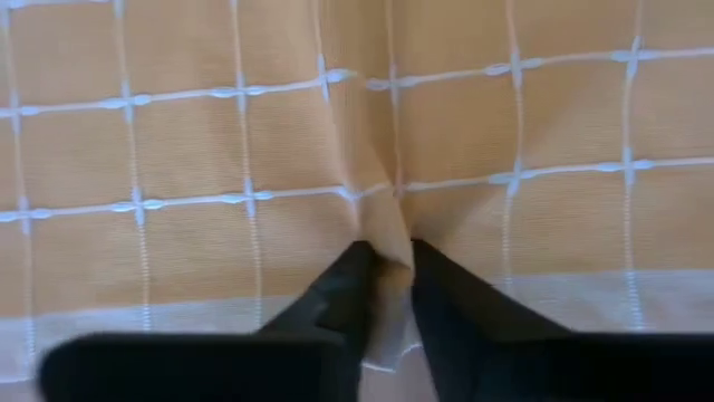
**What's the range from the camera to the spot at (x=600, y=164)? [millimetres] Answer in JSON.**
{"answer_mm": 110}

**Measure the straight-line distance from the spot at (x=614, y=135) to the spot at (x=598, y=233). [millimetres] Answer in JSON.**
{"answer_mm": 30}

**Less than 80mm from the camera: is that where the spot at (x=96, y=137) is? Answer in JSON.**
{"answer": false}

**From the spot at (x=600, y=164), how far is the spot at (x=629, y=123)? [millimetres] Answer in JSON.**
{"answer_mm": 15}

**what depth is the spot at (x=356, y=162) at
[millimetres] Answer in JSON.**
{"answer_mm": 115}

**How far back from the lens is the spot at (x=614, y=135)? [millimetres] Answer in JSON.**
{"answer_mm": 109}

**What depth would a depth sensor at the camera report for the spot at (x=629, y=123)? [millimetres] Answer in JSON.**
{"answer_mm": 108}

